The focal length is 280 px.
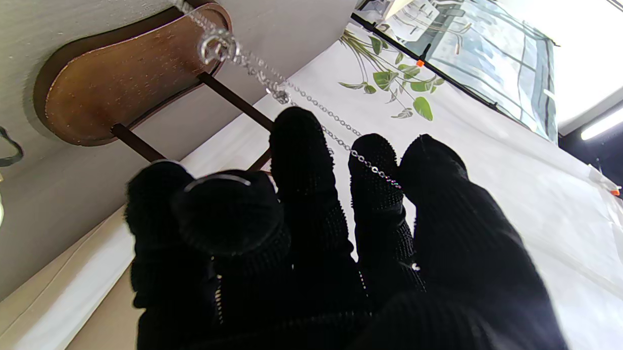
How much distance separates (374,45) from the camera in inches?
40.16

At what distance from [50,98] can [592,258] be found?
3.666ft

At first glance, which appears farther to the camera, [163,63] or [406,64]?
[406,64]

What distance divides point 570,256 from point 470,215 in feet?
2.963

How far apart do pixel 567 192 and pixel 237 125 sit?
1022mm

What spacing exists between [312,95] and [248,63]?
0.903 feet

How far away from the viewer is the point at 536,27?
2.218 m

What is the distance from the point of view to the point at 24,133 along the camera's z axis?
0.827ft

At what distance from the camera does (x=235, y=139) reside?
24.53 inches

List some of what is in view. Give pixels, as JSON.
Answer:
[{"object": "chain", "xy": [363, 162]}]

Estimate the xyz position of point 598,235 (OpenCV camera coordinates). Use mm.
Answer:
(828, 175, 775)

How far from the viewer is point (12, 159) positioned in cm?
25.7

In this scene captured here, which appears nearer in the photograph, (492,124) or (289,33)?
(289,33)

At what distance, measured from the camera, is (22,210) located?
11.85 inches

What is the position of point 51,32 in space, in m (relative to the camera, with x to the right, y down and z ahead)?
(-0.210, -0.115, 0.219)

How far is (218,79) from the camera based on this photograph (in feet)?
1.580

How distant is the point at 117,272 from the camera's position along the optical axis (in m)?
0.420

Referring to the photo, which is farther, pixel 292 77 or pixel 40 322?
pixel 292 77
